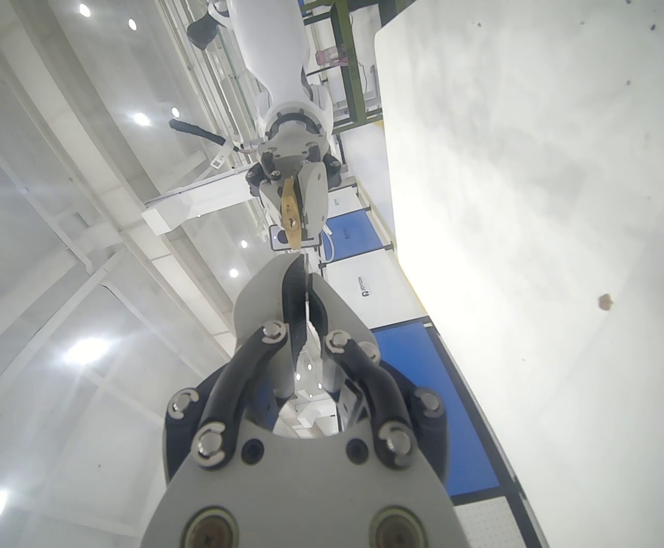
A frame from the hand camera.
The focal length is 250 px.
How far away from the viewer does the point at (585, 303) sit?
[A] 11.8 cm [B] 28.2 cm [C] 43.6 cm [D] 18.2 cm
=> D
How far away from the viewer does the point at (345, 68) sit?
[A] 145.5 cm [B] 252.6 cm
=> A
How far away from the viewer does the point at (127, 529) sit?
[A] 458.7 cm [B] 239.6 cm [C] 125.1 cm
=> B
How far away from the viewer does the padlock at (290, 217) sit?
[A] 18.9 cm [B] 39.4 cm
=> A
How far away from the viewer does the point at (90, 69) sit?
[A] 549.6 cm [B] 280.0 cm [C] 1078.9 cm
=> B
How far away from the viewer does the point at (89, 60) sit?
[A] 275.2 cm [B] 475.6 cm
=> A
